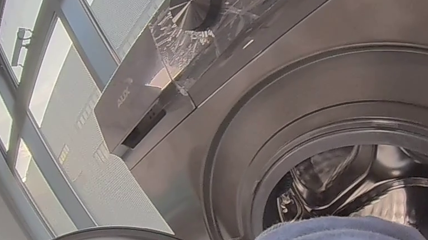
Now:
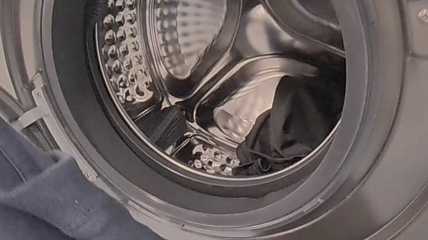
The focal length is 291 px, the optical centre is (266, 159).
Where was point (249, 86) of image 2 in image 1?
[382, 197]
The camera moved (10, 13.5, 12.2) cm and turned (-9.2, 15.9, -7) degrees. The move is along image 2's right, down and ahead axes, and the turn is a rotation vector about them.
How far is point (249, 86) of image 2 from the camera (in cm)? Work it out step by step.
Match in image 1: (382, 197)
Lens distortion: too large to triangulate
Depth by eye ≈ 52.2 cm
